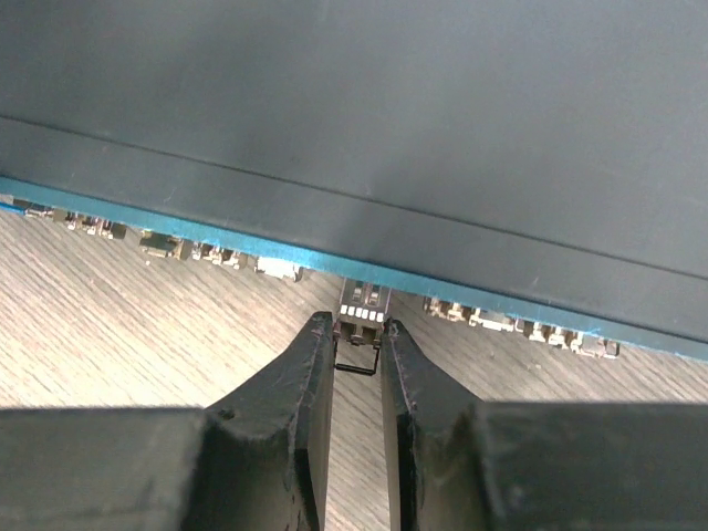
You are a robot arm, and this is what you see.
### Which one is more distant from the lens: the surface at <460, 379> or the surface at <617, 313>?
The surface at <460, 379>

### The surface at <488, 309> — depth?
About 123 mm

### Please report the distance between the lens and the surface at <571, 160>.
About 123 mm

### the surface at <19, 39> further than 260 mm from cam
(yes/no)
No

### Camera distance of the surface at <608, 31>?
About 123 mm

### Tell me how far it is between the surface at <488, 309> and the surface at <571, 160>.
About 44 mm

